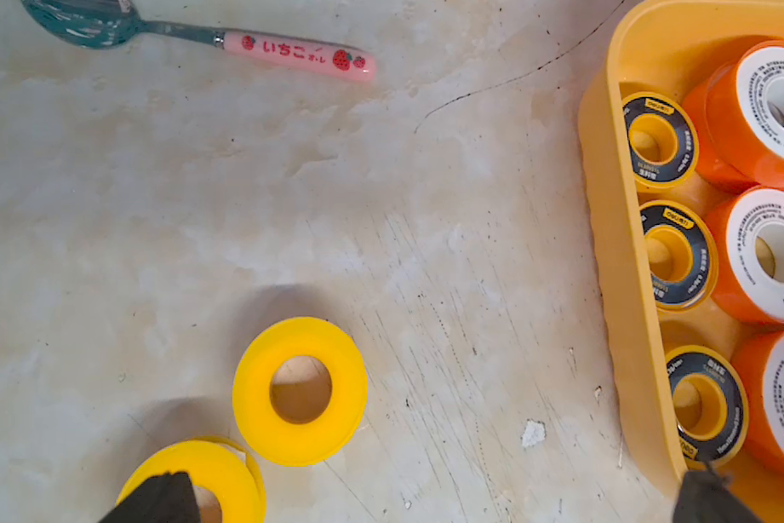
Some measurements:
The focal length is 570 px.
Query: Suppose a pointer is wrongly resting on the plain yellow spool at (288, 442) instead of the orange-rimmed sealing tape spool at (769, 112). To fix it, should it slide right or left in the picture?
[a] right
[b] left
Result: a
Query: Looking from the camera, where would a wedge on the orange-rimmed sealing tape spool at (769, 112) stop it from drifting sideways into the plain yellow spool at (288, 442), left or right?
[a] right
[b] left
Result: b
